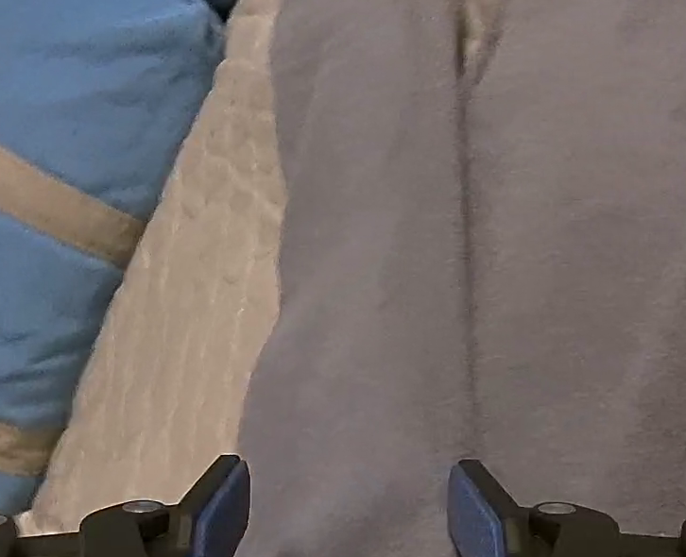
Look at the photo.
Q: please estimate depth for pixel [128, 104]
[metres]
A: 0.523 m
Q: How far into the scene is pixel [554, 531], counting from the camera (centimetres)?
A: 10.5 cm
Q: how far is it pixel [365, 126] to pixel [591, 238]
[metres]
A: 0.122 m
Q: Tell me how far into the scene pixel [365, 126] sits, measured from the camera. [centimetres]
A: 26.6 cm
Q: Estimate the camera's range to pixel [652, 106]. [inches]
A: 6.3 in
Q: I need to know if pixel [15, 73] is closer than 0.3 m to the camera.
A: no
